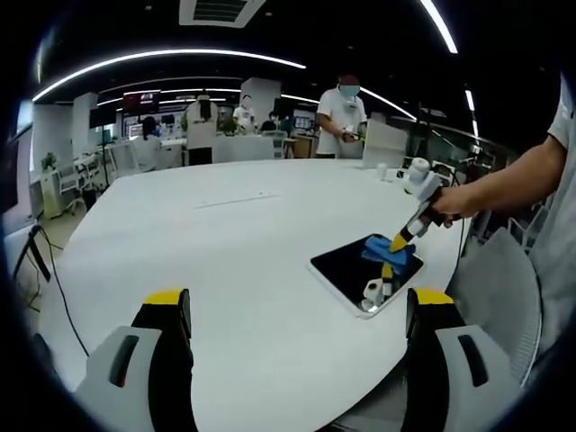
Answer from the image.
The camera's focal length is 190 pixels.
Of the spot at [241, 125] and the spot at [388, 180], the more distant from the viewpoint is the spot at [241, 125].
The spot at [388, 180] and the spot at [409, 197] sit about 0.310 m from each other.
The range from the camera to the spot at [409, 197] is 0.861 m.
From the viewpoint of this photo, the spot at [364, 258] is 0.386 m away.
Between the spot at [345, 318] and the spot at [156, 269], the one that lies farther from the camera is the spot at [156, 269].
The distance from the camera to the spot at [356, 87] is 1.549 m.
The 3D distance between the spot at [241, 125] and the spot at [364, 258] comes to 4.879 m.
